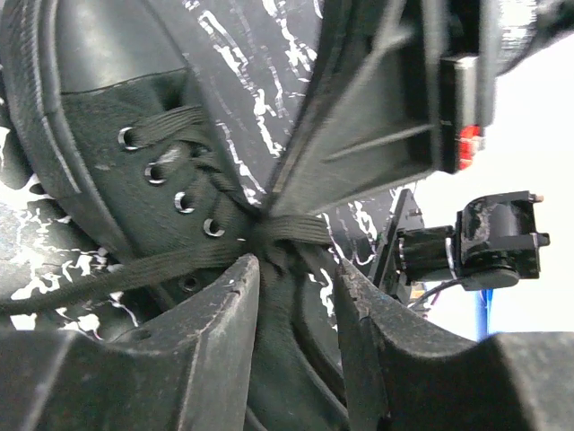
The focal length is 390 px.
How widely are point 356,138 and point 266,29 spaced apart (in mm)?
197

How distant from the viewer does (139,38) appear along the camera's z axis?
156 mm

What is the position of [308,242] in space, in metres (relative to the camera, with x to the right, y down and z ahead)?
(0.010, 0.012, 0.166)

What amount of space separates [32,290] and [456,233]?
38.2cm

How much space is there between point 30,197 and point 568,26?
10.03 inches

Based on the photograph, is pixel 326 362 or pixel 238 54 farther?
pixel 238 54

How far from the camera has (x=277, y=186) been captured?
16.2 cm

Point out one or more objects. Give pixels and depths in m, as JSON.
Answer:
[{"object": "shoe", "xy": [107, 63], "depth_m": 0.143}]

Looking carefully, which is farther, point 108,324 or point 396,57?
point 108,324

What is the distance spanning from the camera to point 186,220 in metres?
0.162

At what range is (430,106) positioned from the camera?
0.519 ft

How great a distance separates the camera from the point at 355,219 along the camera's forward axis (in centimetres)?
38.5

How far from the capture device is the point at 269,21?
0.319 m

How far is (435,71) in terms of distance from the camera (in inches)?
5.88

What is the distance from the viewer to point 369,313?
8.9 centimetres

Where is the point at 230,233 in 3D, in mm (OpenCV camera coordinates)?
(-24, 8, 171)

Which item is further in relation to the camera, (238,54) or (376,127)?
(238,54)

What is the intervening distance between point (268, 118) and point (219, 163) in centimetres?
12.9
